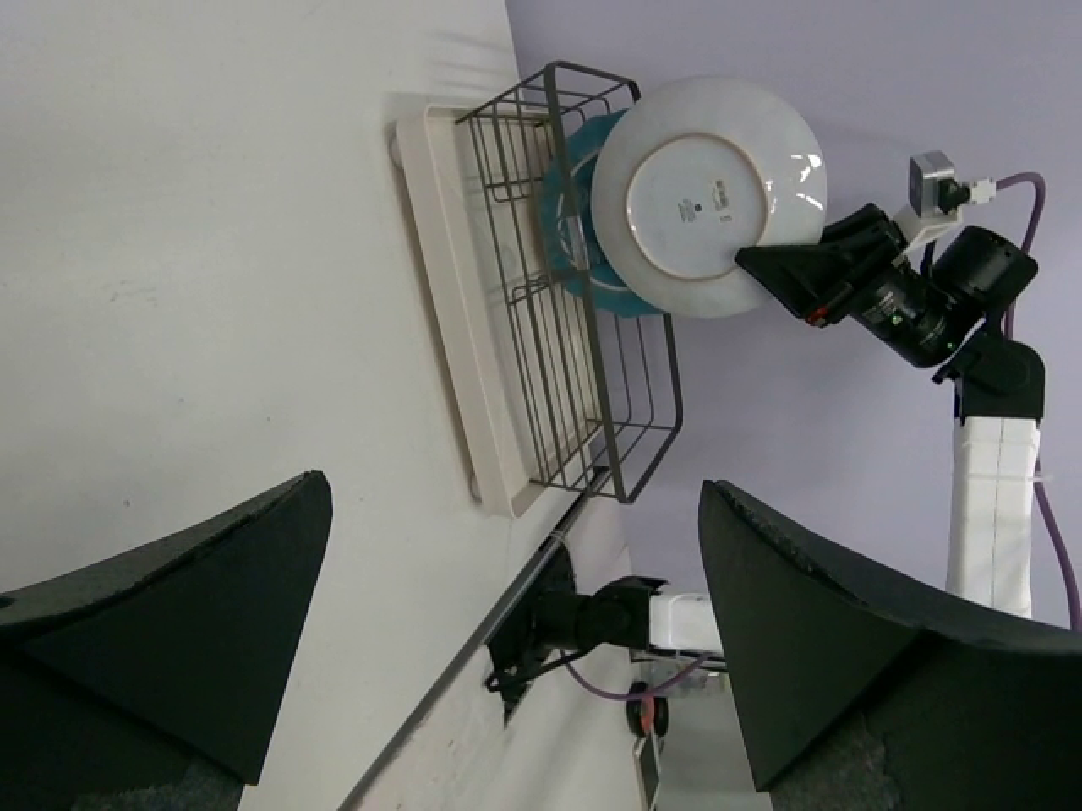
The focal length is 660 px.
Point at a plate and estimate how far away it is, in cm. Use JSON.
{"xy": [712, 169], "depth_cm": 55.9}
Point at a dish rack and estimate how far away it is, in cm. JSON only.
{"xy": [568, 397], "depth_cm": 74.9}
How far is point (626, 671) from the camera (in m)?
1.030
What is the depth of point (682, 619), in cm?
65.4
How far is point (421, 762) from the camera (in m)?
0.564
